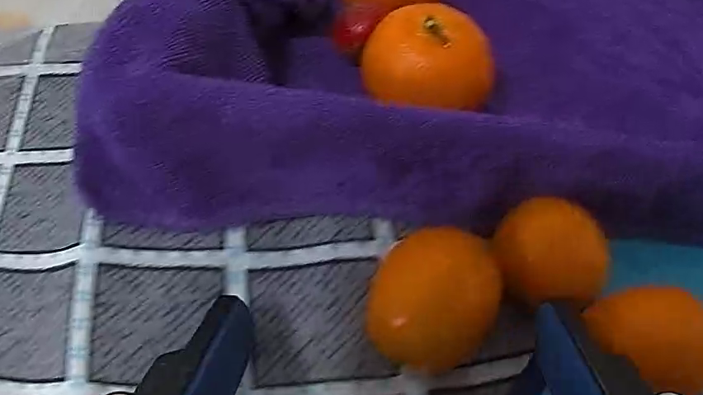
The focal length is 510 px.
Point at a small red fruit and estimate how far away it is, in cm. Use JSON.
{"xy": [359, 19], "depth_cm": 17.1}
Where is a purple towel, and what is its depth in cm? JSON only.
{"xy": [221, 109], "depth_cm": 11.6}
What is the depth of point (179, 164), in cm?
12.2
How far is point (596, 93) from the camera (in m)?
0.193
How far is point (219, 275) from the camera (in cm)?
12.8
